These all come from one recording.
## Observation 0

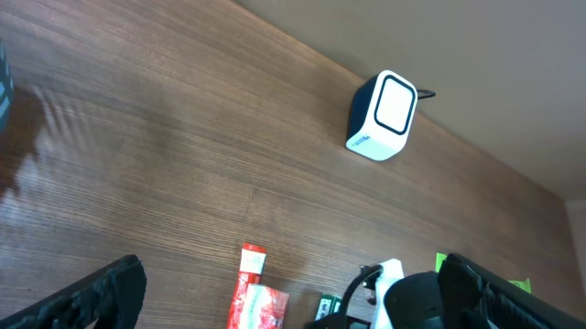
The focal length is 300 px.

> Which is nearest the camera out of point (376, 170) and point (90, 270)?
Point (90, 270).
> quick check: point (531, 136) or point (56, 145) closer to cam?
Point (56, 145).
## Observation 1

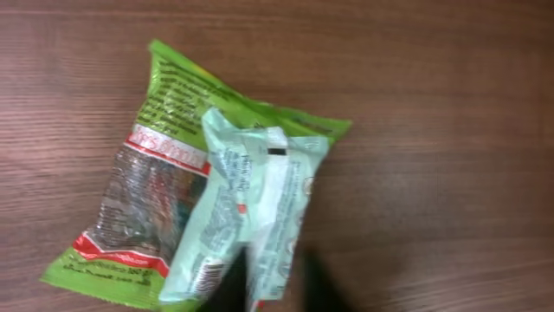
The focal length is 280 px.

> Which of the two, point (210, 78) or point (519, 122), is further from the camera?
Point (519, 122).
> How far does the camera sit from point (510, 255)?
28.4 centimeters.
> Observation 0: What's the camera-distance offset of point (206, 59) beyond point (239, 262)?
5.7 centimeters.
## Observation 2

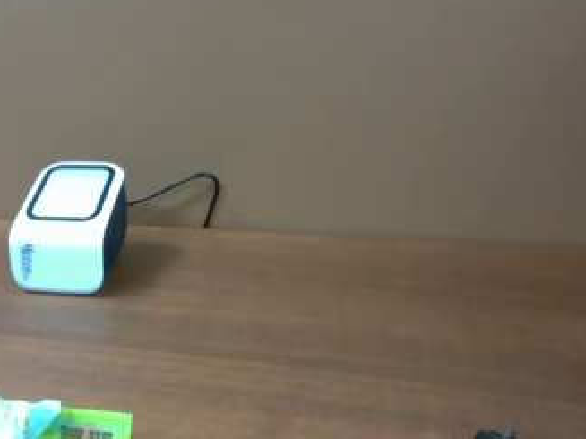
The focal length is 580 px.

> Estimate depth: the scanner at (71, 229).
48.1 centimeters.
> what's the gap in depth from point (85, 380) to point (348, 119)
20.5 centimeters.
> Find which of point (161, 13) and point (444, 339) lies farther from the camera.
Point (161, 13).
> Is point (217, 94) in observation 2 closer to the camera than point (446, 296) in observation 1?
No.
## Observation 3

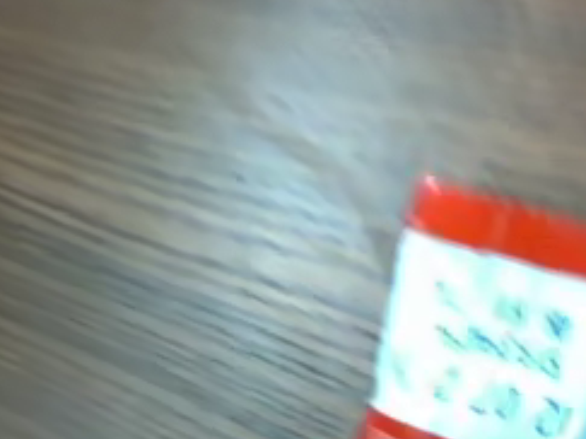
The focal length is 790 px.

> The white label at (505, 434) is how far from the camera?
9.9 centimeters.
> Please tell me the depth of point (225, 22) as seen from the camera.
14.3 centimeters.
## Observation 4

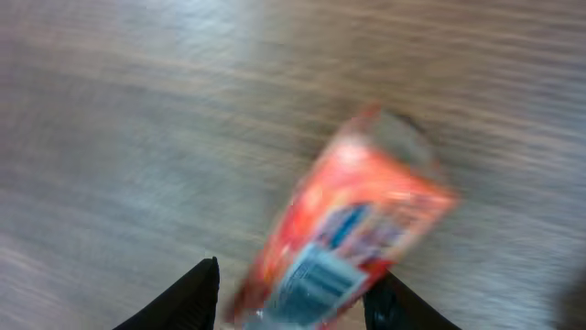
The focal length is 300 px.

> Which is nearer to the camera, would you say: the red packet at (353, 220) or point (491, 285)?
The red packet at (353, 220).
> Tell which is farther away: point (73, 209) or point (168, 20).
Point (73, 209).
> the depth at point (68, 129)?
14.7 centimeters.
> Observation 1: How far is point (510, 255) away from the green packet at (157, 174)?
34.5 centimeters.
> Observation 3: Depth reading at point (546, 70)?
11.7 centimeters.
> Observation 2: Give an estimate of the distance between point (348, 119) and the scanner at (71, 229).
28.8 centimeters.
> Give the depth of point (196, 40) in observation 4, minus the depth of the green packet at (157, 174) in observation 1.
-8.4 centimeters.
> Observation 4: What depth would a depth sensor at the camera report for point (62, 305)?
21.3 centimeters.
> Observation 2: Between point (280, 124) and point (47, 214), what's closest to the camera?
Point (47, 214).
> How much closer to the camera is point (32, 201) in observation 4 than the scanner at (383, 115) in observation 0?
28.5 centimeters.
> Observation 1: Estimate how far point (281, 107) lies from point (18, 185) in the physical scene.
18.6 centimeters.
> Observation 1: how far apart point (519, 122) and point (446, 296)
19.3 centimeters.
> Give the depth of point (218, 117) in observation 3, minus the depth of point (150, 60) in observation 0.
-23.3 centimeters.
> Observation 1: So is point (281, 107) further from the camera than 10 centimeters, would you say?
Yes.
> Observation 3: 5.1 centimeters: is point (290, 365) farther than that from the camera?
Yes.
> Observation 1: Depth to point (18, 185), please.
18.1 centimeters.
